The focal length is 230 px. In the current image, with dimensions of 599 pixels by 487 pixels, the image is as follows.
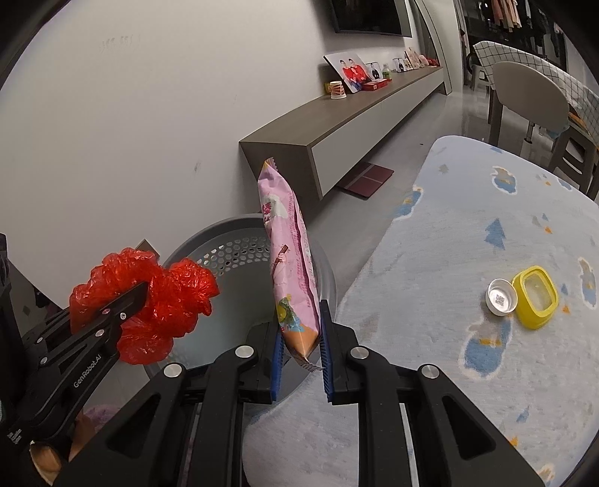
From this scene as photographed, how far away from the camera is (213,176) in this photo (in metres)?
0.733

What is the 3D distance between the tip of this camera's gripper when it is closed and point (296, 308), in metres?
0.038

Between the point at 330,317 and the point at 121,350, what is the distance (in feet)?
0.532

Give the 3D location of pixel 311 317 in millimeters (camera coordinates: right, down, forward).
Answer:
(5, 26, 96)

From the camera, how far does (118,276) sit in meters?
0.131

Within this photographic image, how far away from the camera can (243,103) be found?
68.3cm

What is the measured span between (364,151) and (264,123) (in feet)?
1.354

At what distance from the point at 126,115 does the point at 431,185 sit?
0.760 m

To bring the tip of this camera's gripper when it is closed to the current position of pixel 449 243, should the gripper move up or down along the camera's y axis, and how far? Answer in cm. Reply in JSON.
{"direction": "up", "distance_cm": 5.1}

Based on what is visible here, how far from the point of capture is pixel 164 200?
629 mm

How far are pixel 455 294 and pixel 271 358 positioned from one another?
20.7cm

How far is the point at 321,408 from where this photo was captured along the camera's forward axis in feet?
0.545

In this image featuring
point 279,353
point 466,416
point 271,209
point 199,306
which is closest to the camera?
point 466,416

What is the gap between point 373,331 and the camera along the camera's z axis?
19.9 cm

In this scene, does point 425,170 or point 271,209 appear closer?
point 271,209

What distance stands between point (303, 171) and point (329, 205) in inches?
13.23

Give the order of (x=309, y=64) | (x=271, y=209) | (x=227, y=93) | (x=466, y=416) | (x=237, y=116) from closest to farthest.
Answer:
(x=466, y=416) → (x=271, y=209) → (x=227, y=93) → (x=237, y=116) → (x=309, y=64)

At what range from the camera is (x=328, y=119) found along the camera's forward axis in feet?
2.264

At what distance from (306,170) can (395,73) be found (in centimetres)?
142.2

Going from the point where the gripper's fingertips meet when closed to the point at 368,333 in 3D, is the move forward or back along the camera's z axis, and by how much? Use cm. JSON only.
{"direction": "forward", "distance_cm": 7.0}

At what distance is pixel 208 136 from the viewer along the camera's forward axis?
0.649m

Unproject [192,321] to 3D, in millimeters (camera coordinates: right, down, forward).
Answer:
(-84, 51, 159)

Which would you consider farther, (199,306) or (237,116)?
(237,116)

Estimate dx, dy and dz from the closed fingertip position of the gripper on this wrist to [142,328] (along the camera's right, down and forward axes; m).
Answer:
(-0.123, 0.019, 0.011)

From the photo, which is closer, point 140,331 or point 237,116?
point 140,331

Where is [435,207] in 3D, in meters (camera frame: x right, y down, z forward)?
(0.183, -0.065, 0.270)

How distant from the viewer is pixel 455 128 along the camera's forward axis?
128.3 cm
